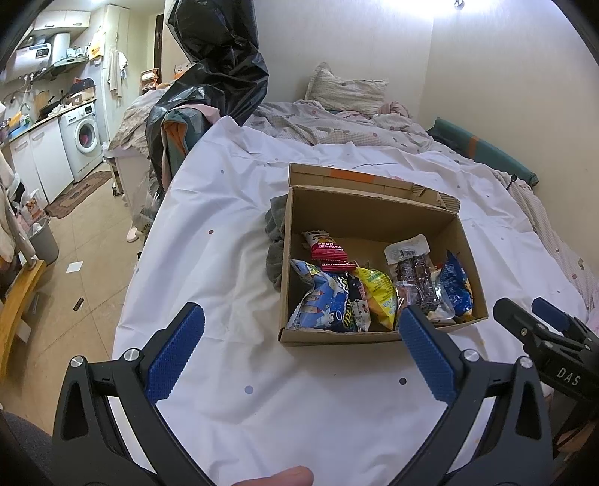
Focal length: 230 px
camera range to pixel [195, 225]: 39.5 cm
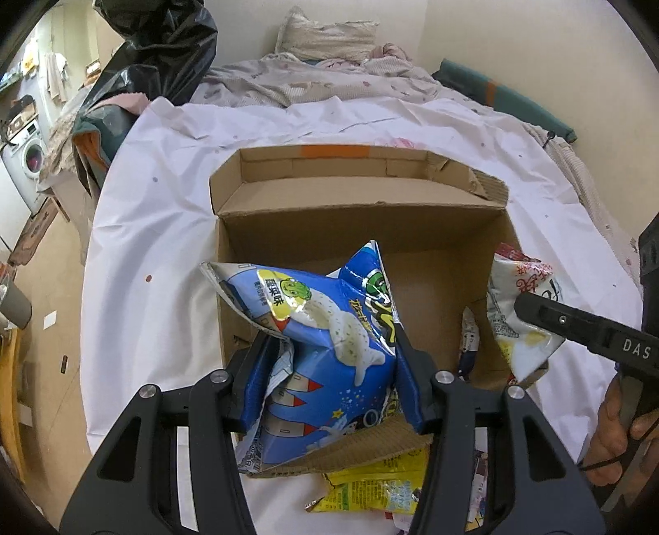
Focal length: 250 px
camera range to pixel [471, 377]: 24.4 cm
